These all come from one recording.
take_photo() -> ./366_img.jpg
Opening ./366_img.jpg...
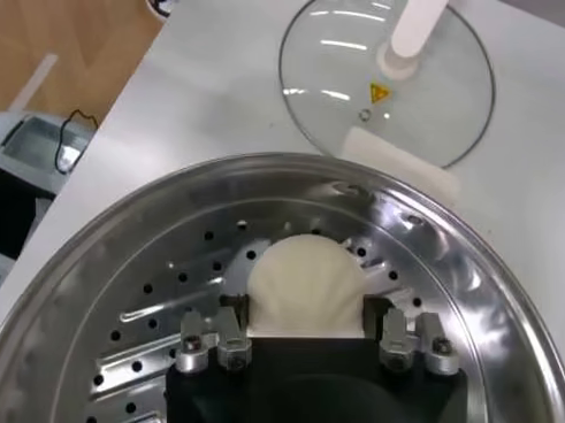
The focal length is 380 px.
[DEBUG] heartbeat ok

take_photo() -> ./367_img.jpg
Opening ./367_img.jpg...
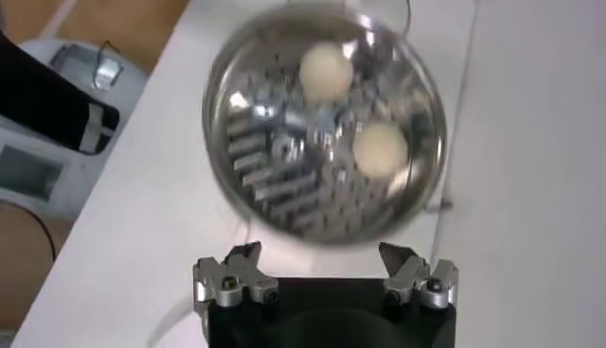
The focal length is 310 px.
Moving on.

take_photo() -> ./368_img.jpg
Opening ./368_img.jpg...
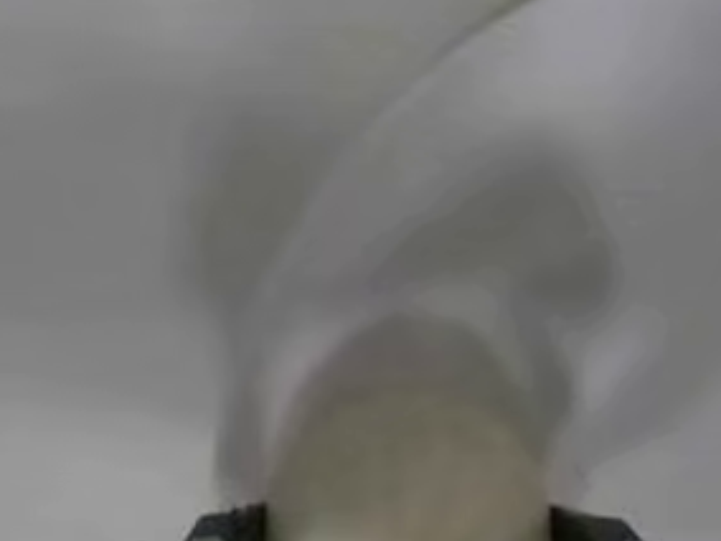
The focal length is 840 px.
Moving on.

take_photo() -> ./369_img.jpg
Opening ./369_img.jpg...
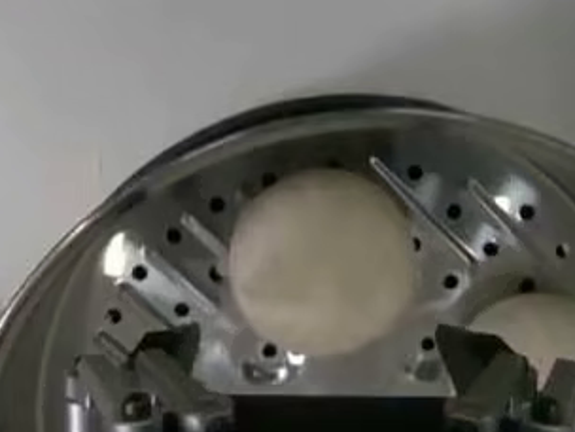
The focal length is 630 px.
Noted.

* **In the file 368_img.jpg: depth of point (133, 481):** 25.6 centimeters
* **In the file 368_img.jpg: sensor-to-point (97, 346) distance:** 25.9 centimeters
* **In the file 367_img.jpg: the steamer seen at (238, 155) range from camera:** 39.7 centimeters
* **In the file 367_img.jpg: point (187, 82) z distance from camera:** 56.1 centimeters
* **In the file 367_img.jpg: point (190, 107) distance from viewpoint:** 55.2 centimeters
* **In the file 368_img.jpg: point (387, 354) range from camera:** 24.1 centimeters
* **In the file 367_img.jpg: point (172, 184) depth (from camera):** 51.5 centimeters
